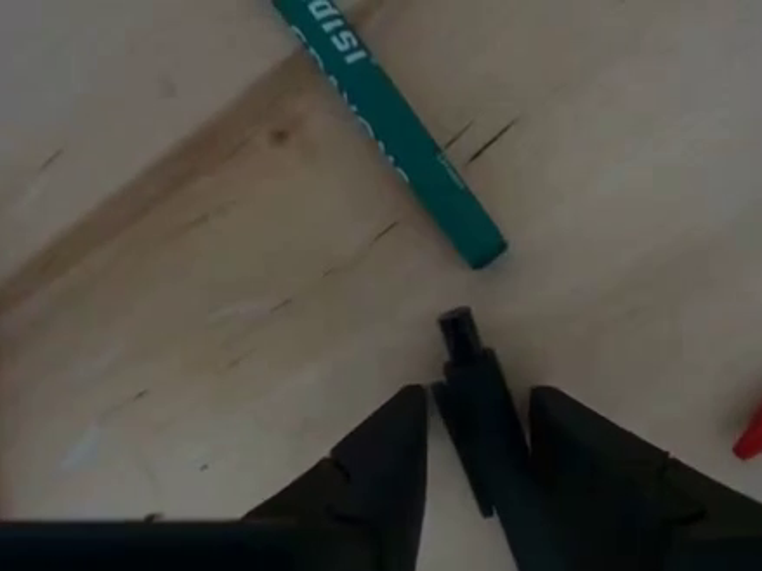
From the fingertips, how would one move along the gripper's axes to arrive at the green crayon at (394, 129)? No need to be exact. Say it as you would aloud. seventeen millimetres left, fifty-three millimetres up, one millimetre forward
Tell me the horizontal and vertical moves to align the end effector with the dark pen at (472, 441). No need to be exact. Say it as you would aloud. three millimetres left, four millimetres down
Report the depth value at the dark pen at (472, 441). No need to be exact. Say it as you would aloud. one hundred nine millimetres
